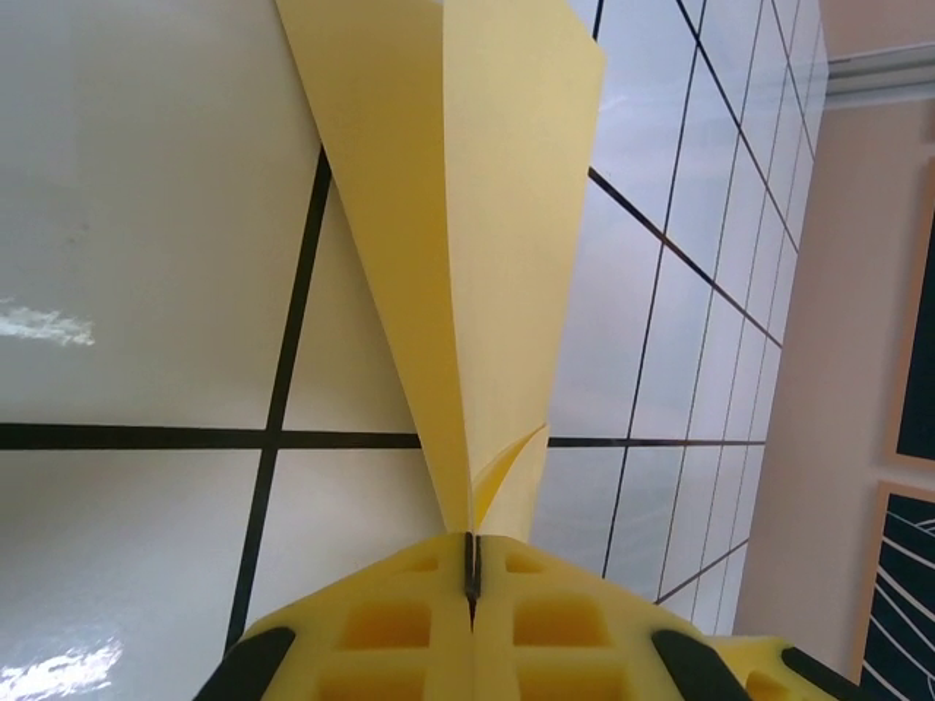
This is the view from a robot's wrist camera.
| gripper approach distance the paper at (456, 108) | 8 cm |
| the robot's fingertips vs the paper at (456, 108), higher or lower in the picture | lower |
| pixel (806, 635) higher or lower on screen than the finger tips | lower |
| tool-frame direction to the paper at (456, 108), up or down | up |
